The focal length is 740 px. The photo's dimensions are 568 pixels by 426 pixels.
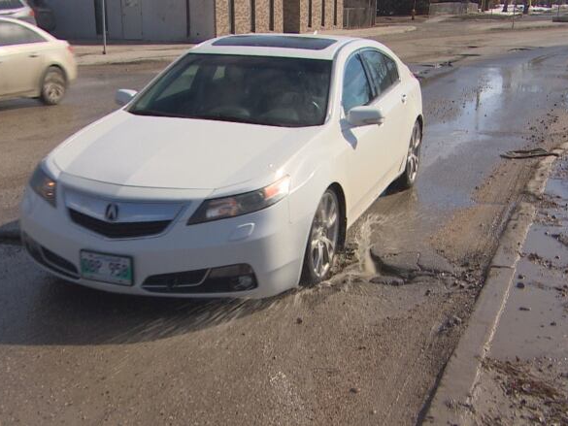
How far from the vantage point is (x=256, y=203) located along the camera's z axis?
14.2 ft

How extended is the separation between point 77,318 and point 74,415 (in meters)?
1.06

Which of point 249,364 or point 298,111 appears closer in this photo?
point 249,364

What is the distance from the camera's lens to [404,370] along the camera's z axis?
4085mm

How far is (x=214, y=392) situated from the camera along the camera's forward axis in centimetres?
374

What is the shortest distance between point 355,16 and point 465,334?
43.6 metres

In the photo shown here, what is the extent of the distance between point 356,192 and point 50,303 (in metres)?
2.37

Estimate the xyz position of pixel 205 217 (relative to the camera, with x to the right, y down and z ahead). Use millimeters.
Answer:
(-446, 27, 4202)

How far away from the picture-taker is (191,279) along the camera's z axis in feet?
14.0

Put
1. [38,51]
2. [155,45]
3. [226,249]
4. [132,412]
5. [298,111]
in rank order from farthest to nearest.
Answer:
[155,45] > [38,51] > [298,111] > [226,249] > [132,412]

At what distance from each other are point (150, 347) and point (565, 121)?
993cm

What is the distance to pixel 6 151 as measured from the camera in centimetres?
900

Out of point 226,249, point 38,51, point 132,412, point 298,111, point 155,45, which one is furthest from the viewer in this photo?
point 155,45

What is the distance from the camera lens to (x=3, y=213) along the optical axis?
21.2 feet

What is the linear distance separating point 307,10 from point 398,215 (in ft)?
108

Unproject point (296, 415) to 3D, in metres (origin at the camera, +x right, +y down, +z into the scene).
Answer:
(0.06, 0.97, 3.56)

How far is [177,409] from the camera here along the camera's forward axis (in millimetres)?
3570

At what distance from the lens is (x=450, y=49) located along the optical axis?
28.8 m

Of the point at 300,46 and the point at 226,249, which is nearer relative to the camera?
the point at 226,249

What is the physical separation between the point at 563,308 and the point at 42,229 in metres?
3.36

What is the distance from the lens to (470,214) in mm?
6910

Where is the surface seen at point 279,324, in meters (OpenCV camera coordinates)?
(-0.03, 0.68, 4.54)

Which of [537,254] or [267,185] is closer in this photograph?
[267,185]
